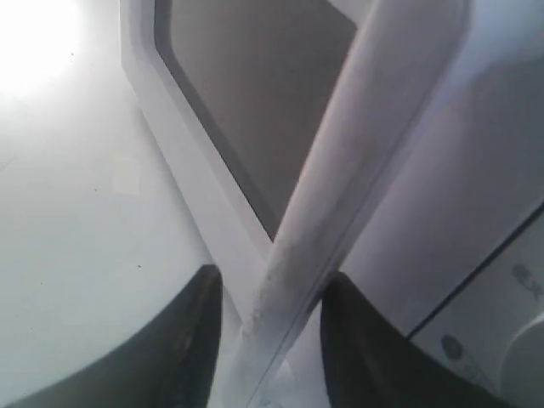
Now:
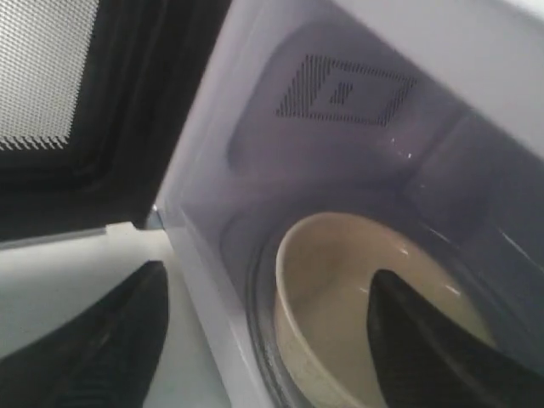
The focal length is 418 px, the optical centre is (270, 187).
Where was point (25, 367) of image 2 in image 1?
on the gripper
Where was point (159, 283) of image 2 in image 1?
on the gripper
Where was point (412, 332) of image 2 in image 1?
on the gripper
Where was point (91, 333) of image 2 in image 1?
on the gripper
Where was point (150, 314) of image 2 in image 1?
on the gripper
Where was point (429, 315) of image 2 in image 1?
on the gripper
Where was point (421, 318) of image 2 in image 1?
on the gripper
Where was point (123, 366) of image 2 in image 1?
on the gripper
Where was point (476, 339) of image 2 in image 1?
on the gripper
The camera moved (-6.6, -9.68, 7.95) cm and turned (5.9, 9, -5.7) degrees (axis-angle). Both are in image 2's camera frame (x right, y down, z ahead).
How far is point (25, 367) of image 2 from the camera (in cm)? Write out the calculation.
In image 1: it moves with the camera, so can't triangulate
Depth by eye ~ 6.6 cm
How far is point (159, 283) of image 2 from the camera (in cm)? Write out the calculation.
In image 1: it moves with the camera, so can't triangulate
Depth by eye ~ 10.6 cm
